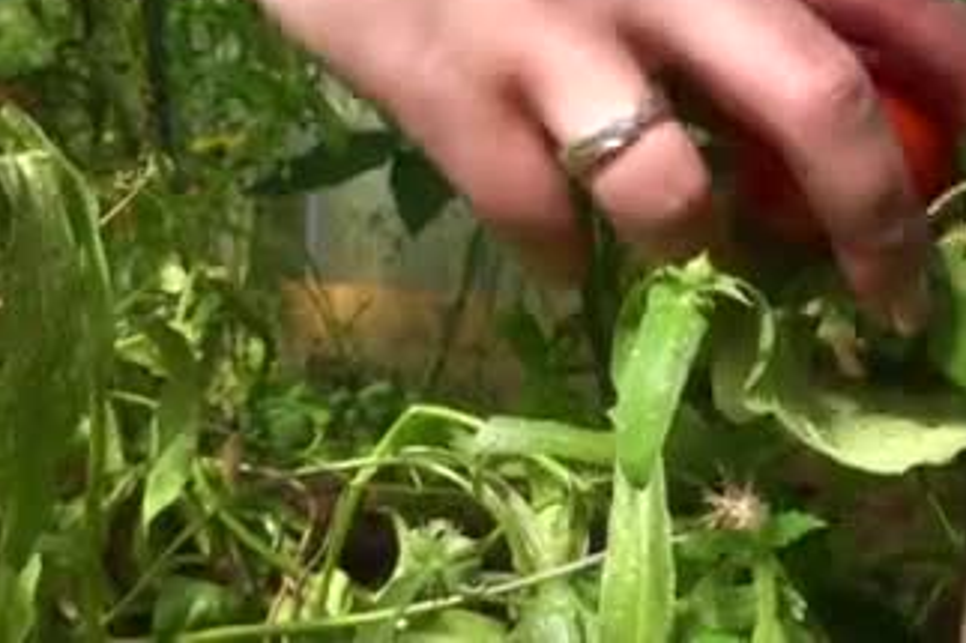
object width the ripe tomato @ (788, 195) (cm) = 5
